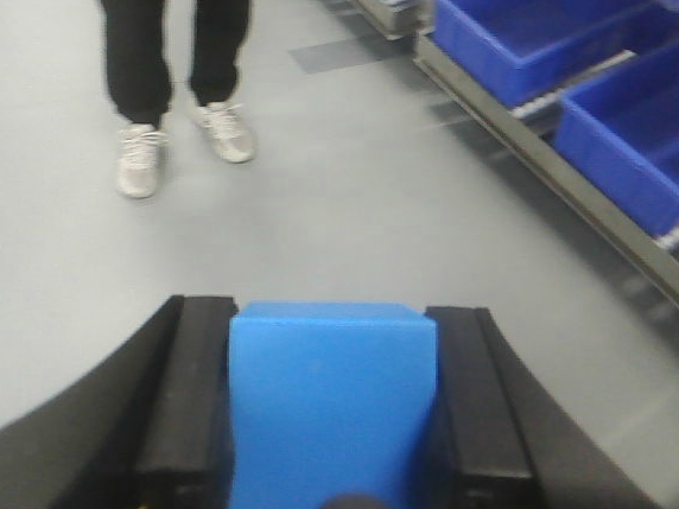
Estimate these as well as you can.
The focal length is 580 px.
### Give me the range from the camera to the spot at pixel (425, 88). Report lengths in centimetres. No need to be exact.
Approximately 176 centimetres.

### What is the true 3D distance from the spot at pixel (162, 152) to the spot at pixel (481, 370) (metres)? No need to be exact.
Approximately 1.69 metres.

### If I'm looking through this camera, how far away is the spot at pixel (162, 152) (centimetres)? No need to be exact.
Approximately 168 centimetres.

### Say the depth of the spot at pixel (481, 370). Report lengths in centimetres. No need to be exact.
Approximately 10 centimetres.

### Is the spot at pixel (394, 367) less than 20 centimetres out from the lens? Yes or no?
Yes.

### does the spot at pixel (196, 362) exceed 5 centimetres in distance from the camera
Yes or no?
Yes.

